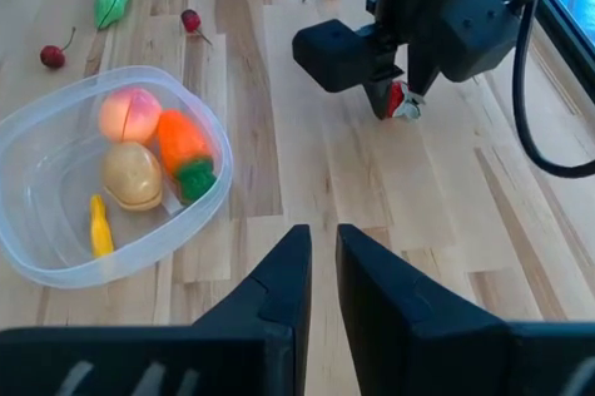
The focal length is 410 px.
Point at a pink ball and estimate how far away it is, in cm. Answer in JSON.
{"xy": [129, 109], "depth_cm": 32.3}
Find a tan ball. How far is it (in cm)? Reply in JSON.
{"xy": [133, 174], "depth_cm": 30.3}
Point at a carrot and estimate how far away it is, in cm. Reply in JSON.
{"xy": [182, 142], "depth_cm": 32.1}
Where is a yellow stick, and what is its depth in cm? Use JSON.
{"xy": [100, 226], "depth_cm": 31.2}
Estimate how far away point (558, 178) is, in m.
0.354
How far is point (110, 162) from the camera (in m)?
0.309
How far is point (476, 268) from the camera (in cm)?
31.1
